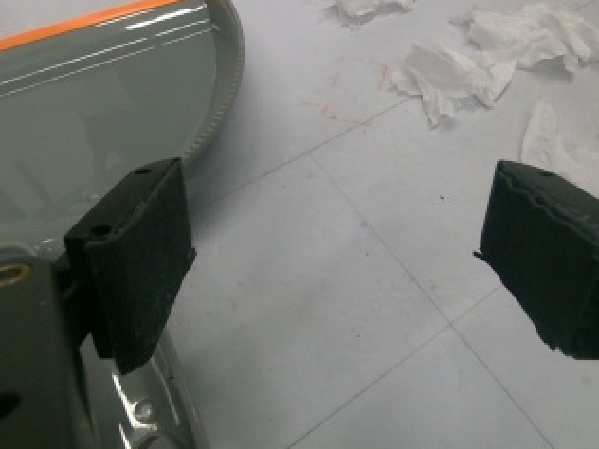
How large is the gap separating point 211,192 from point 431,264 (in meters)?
0.095

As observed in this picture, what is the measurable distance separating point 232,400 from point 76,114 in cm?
14.8

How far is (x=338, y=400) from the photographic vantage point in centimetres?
13.7

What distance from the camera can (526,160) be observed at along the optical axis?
7.12 inches

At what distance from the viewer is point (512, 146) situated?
0.185 m

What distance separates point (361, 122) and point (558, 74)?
0.108m

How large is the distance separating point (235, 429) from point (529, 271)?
0.101 m

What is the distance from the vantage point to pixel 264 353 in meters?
0.144

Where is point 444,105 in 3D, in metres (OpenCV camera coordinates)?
(0.070, -0.058, 0.196)

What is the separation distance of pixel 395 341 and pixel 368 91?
0.121 meters

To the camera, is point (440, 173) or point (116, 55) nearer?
point (440, 173)

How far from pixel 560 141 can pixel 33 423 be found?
213 millimetres

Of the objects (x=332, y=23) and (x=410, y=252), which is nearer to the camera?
(x=410, y=252)

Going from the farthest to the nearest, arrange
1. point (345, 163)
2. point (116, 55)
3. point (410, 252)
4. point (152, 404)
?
point (116, 55), point (345, 163), point (410, 252), point (152, 404)

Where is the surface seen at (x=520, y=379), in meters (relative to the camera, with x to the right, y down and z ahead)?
(0.076, 0.054, 0.139)

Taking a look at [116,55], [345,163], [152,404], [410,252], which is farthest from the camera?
[116,55]

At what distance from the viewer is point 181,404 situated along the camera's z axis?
0.135m

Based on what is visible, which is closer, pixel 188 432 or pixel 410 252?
pixel 188 432

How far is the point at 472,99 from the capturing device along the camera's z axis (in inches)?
7.80

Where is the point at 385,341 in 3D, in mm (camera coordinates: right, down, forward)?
(31, 42, 146)

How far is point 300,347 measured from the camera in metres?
0.145

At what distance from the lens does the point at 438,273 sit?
15.7 centimetres

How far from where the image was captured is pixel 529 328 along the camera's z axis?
0.480 ft
